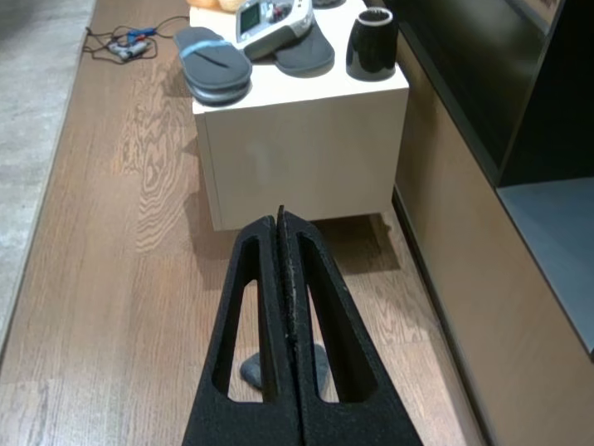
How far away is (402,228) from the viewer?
4.226ft

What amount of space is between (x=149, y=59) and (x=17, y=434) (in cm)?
135.9

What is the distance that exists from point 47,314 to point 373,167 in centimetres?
75.6

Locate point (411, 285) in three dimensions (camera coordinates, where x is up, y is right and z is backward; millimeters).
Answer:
(-132, 238, -1173)

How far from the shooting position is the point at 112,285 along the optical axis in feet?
3.817

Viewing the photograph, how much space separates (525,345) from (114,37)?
1.803m

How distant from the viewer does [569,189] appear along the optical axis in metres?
0.808

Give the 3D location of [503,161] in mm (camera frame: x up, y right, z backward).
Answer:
(87, 289, -807)

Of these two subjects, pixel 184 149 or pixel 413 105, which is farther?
pixel 184 149

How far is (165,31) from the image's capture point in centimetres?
201.2

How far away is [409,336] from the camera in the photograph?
1.080 m

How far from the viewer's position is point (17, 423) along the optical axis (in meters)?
0.932

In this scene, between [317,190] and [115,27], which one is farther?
[115,27]

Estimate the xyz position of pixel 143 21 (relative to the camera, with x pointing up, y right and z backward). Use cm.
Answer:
(79.0, -60.5, -207.7)

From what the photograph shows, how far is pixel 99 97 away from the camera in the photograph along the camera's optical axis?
67.37 inches

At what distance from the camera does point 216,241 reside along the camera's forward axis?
1.260 metres

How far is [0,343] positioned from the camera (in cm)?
104.7

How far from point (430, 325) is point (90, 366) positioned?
0.686 m

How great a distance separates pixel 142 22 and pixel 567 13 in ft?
5.775

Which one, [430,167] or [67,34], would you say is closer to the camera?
[430,167]

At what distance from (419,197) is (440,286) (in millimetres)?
189

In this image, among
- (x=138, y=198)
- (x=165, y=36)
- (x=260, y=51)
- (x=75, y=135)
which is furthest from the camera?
(x=165, y=36)

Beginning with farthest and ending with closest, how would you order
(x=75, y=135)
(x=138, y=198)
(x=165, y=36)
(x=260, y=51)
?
(x=165, y=36)
(x=75, y=135)
(x=138, y=198)
(x=260, y=51)
